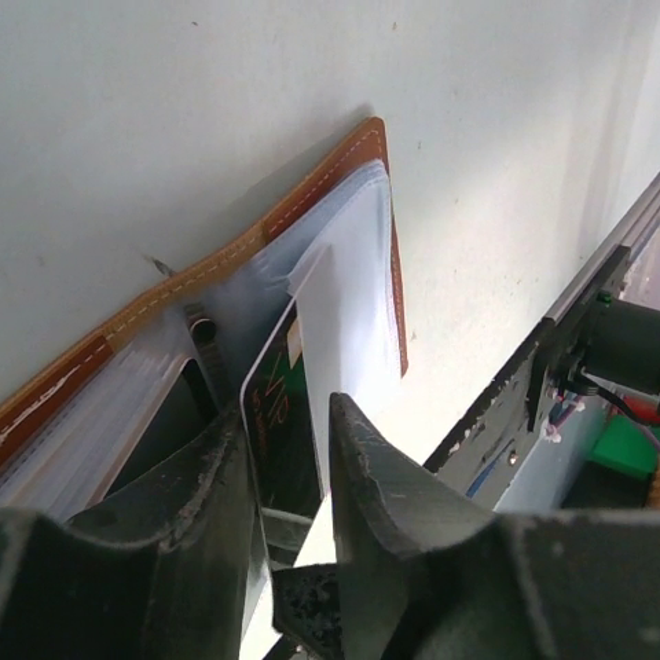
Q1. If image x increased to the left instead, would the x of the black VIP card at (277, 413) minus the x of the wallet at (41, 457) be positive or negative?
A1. negative

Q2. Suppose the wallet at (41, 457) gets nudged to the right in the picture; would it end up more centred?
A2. yes

